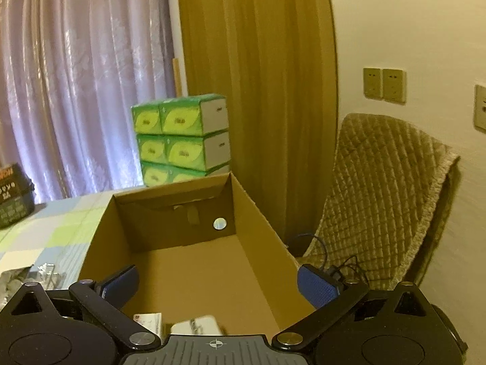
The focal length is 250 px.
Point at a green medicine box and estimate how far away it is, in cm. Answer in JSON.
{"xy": [202, 153], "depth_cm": 55.2}
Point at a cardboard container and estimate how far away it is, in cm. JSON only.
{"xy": [236, 274], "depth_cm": 39.9}
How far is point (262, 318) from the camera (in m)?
0.315
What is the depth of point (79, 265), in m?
0.448
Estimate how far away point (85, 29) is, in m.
1.127
